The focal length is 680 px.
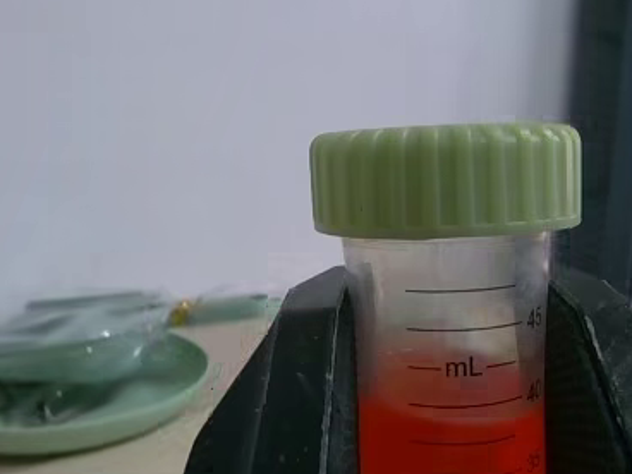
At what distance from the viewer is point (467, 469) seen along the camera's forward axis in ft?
0.27

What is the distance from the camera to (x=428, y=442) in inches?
3.26

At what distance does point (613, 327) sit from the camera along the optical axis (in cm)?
7.4

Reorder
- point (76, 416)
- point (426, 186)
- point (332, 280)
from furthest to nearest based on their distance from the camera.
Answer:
point (76, 416) → point (332, 280) → point (426, 186)

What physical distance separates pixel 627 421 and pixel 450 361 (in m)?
0.02

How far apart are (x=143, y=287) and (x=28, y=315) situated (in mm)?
136

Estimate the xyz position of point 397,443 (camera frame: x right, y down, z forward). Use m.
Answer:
(0.010, 0.026, 0.085)

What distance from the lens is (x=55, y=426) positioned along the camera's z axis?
40.1cm

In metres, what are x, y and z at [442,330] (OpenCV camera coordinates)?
(0.015, 0.011, 0.080)

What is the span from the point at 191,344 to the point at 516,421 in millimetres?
469

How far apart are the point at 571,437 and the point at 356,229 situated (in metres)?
0.03

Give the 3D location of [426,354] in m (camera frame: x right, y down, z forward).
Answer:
(0.013, 0.014, 0.081)

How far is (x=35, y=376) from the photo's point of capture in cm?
42.9

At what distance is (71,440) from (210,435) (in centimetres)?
36.9

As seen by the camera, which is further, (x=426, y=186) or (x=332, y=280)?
(x=332, y=280)

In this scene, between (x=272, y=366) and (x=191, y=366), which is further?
(x=191, y=366)

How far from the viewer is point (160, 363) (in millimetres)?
495

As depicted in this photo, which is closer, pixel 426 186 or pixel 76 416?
pixel 426 186

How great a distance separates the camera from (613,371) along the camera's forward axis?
6.7 cm

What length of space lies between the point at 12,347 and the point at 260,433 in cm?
41.2

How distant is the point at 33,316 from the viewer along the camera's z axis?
0.51 m

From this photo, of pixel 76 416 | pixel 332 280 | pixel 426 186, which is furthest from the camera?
pixel 76 416

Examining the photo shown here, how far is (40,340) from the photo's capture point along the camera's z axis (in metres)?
0.44
